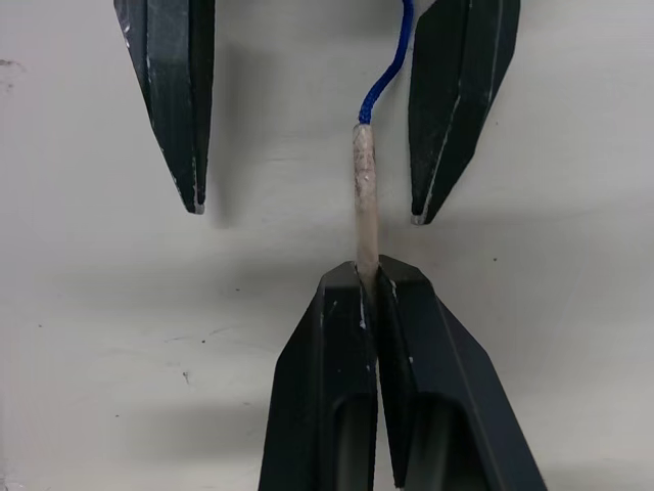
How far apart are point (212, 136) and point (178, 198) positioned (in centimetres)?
1.9

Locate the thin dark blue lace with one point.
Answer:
[365, 199]

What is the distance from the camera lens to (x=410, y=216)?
4.10 inches

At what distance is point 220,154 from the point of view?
10.6 cm

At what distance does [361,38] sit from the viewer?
0.337 feet

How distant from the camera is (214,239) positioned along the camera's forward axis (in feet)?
0.352

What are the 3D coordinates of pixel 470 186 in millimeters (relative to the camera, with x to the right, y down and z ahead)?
(38, -15, 105)

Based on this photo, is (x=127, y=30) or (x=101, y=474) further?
(x=101, y=474)

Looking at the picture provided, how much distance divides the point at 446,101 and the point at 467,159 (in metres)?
0.013

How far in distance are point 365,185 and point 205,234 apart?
4.5 cm

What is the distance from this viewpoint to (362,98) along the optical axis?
0.103m

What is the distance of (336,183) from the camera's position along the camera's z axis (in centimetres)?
10.5

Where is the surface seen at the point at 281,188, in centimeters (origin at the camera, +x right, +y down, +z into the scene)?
(-1.2, -1.4, 10.6)

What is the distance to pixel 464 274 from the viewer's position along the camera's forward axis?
106 millimetres

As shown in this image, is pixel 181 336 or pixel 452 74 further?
pixel 181 336

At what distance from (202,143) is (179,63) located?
1.7cm

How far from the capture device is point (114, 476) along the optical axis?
0.379 ft
